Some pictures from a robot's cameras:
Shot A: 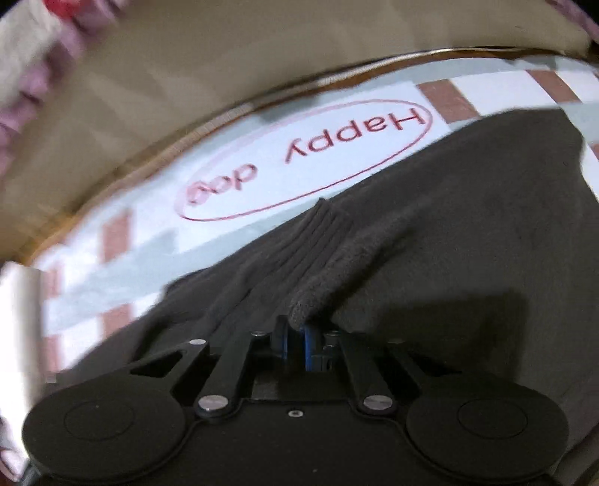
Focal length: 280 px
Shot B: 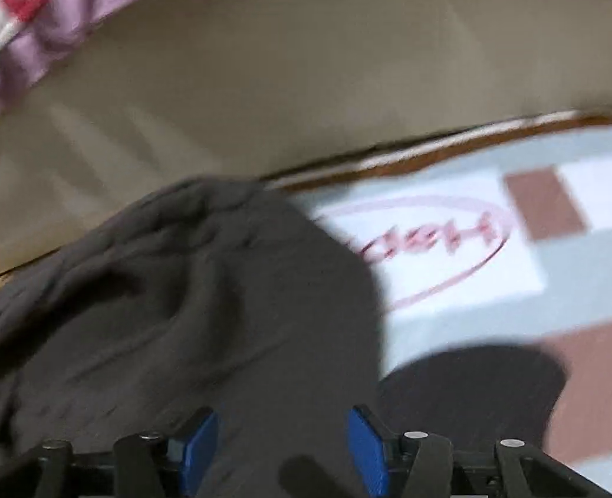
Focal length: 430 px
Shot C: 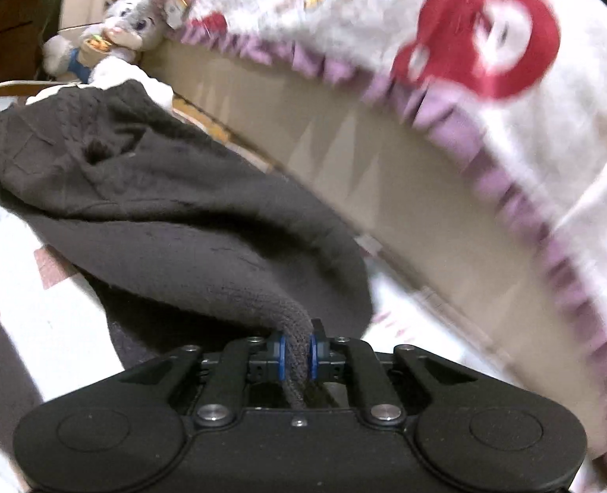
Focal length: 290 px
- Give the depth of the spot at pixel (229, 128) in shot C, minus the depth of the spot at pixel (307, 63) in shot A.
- 373 mm
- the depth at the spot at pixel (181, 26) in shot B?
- 278 mm
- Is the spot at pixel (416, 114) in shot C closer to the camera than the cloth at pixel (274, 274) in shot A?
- Nope
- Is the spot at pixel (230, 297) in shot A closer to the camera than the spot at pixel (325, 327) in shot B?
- Yep
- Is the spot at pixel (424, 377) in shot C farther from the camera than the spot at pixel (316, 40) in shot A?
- Nope
